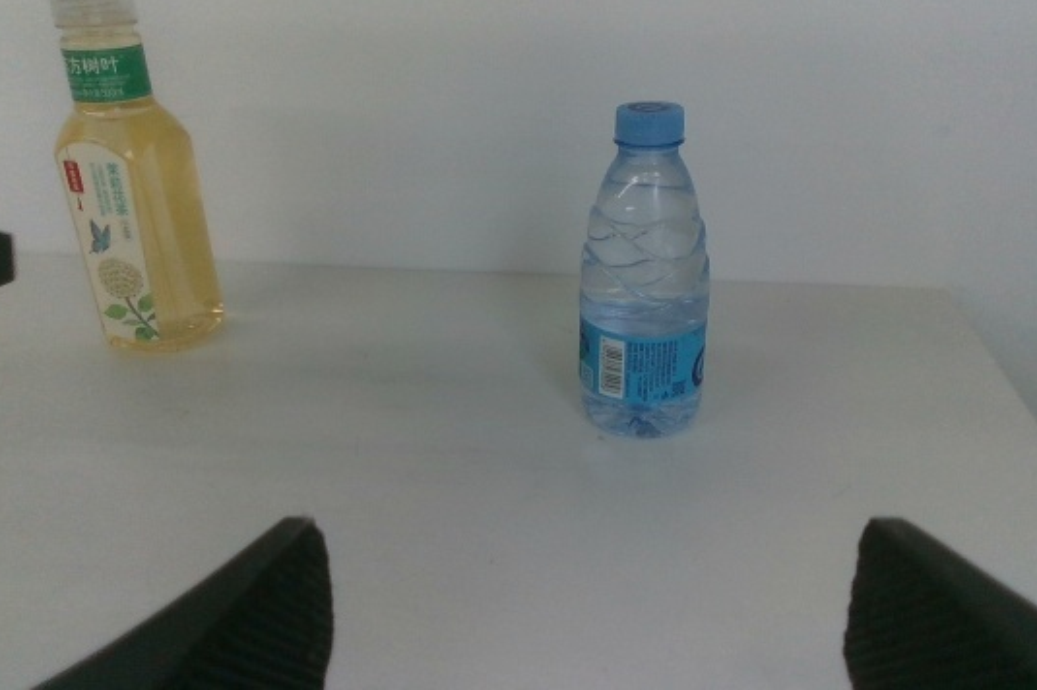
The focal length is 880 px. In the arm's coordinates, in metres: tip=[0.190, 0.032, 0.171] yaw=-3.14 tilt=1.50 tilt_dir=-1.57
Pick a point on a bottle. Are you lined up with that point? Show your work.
Bottle: pixel (646, 252)
Going straight down, the gripper lands: below the picture
Gap right in the picture: about 0.037 m
Gap up in the picture: about 0.293 m
Picture right, in the arm's axes = (cos(yaw), sin(yaw)) = (cos(-3.14), sin(-3.14)) = (-1.000, -0.002)
Picture up, in the arm's axes = (-sin(yaw), cos(yaw)) = (0.002, -1.000)
Move = gap right * picture right + gap up * picture up = 0.037 * (-1.000, -0.002) + 0.293 * (0.002, -1.000) = (-0.036, -0.293) m
New position = tip + move = (0.190, 0.032) + (-0.036, -0.293) = (0.154, -0.261) m
Length of the move = sqrt((-0.036)^2 + (-0.293)^2) = 0.295 m
Lined up (within 0.02 m)? 0.295 >= 0.02, so no
